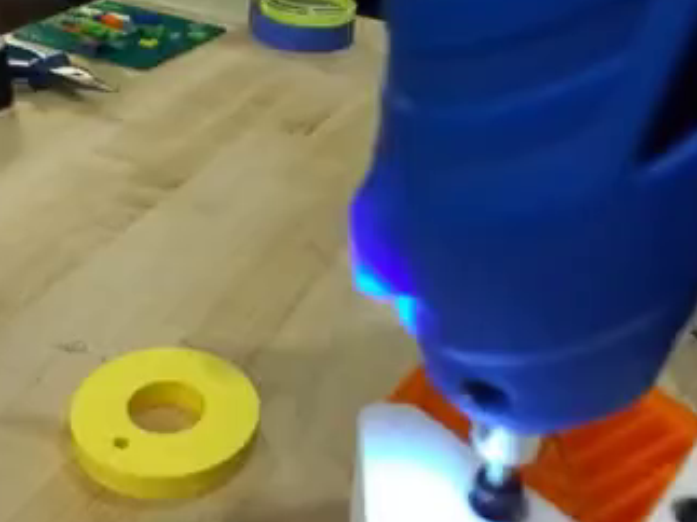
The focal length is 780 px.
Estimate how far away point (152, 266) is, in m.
0.497
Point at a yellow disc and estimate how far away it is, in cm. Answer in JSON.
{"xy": [160, 464], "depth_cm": 34.5}
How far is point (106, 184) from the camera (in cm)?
57.6
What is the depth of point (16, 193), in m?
0.555
